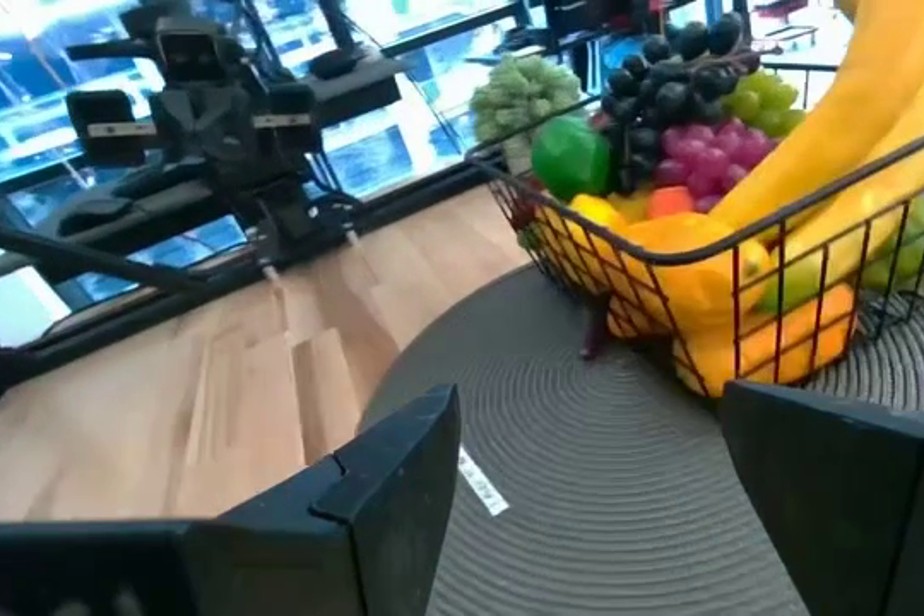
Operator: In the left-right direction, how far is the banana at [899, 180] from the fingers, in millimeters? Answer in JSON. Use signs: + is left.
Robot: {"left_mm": -164}
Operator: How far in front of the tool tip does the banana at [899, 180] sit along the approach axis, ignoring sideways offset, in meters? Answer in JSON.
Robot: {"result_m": 0.180}
